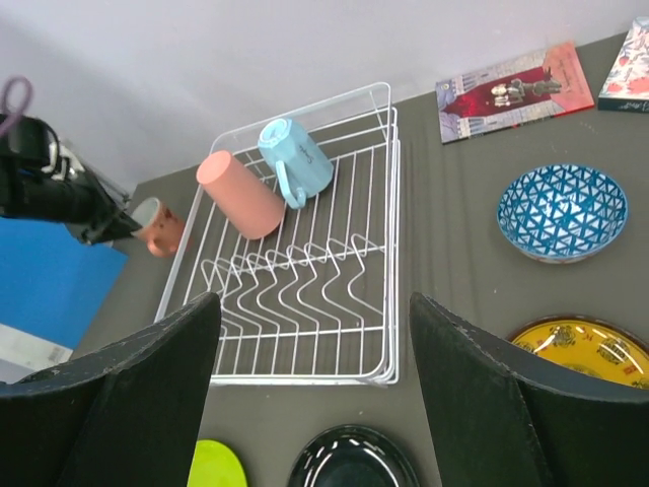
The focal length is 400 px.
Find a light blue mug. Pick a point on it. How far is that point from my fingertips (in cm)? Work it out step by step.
Where the fingertips would meet: at (314, 300), depth ≈ 14.9 cm
Light blue mug: at (302, 169), depth ≈ 58.8 cm
Forward = object depth - fingertip depth = 58.8 - 14.9 = 43.9 cm
Right of the fingertips ≈ -2.9 cm
Down from the fingertips ≈ -13.4 cm
Straight-line distance = sqrt(forward^2 + right^2 + down^2) = sqrt(43.9^2 + (-2.9)^2 + (-13.4)^2) = 46.0 cm
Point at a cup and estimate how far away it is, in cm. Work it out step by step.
Pixel: (254, 208)
Edge pixels: (205, 160), (274, 229)
Apparent size = sqrt((274 - 205)^2 + (229 - 160)^2) = 98 px
Actual size ≈ 14.5 cm
Depth = focal length * actual size / apparent size = 400 * 14.5 / 98 = 59.2 cm
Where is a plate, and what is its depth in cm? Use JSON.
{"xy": [589, 345], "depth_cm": 38.0}
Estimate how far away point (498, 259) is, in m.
0.469
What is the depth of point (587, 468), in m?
0.056
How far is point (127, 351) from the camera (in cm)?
9.0
